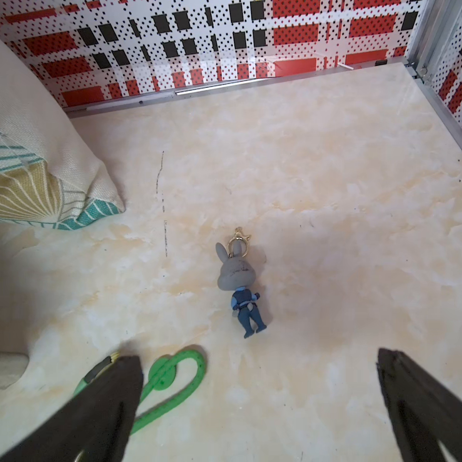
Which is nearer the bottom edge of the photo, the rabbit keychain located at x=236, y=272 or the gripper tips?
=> the gripper tips
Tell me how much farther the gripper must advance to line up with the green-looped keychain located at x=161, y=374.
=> 3.1 inches
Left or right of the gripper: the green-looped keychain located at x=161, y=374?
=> left
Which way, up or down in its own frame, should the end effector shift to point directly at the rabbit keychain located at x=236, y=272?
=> down
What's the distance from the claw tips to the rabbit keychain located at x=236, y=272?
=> 5.3 inches
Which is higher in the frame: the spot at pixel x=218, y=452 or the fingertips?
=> the fingertips
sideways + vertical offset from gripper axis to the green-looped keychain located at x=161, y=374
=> 3.2 inches left / 4.4 inches down
